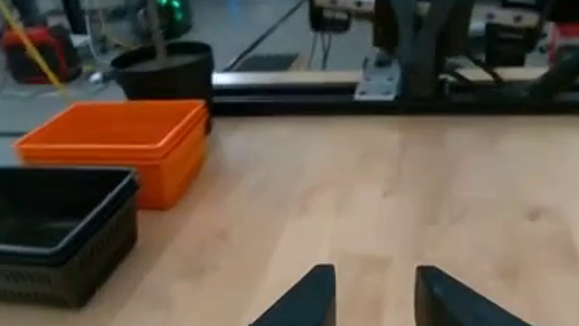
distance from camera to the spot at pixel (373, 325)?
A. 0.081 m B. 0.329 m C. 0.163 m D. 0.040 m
B

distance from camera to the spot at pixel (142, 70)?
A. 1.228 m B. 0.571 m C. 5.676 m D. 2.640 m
B

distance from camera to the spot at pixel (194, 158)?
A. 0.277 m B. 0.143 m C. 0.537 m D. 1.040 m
C

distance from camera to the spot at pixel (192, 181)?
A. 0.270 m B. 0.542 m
B

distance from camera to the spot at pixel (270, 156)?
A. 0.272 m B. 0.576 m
B

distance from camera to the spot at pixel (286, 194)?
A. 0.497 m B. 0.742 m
A

